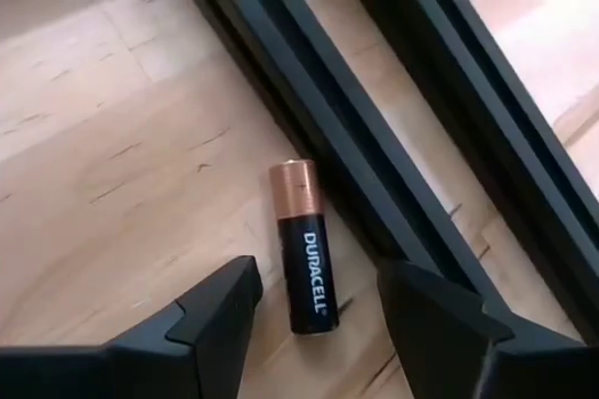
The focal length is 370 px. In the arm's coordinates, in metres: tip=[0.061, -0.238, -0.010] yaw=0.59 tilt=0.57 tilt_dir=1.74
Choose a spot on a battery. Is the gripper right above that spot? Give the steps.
Battery: pixel (304, 262)
Going straight down, the gripper lands at: (323, 267)
Error right in the image: about -0.007 m
Error up in the image: about 0.001 m
Image right, in the arm's axes = (cos(yaw), sin(yaw)) = (cos(0.59), sin(0.59)) = (0.831, 0.556)
Image up, in the arm's axes = (-sin(yaw), cos(yaw)) = (-0.556, 0.831)
Move = error right * image right + error up * image up = -0.007 * (0.831, 0.556) + 0.001 * (-0.556, 0.831) = (-0.006, -0.003) m
Goal = tip + move = (0.061, -0.238) + (-0.006, -0.003) = (0.055, -0.241) m
Length of the move = sqrt((-0.006)^2 + (-0.003)^2) = 0.007 m
Lined up (within 0.02 m)? 0.007 < 0.02, so yes
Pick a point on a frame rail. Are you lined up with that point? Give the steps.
Frame rail: pixel (372, 171)
Going straight down, the gripper lands at: (323, 267)
Error right in the image: about 0.013 m
Error up in the image: about 0.028 m
Image right, in the arm's axes = (cos(yaw), sin(yaw)) = (cos(0.59), sin(0.59)) = (0.831, 0.556)
Image up, in the arm's axes = (-sin(yaw), cos(yaw)) = (-0.556, 0.831)
Move = error right * image right + error up * image up = 0.013 * (0.831, 0.556) + 0.028 * (-0.556, 0.831) = (-0.005, 0.030) m
Goal = tip + move = (0.061, -0.238) + (-0.005, 0.030) = (0.056, -0.208) m
Length of the move = sqrt((-0.005)^2 + 0.030^2) = 0.030 m
Lined up (within 0.02 m)? 0.030 >= 0.02, so no
